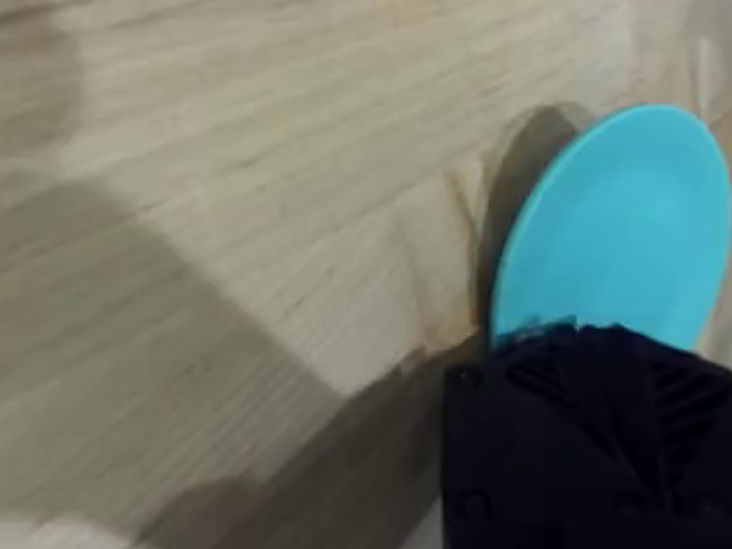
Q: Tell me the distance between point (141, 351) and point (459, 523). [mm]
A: 67 millimeters
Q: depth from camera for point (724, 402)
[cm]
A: 14.9 centimeters
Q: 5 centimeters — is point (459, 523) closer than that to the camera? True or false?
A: False
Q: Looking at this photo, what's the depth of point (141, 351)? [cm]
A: 11.0 centimeters
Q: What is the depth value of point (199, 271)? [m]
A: 0.116 meters
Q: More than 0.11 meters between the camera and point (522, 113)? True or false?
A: True
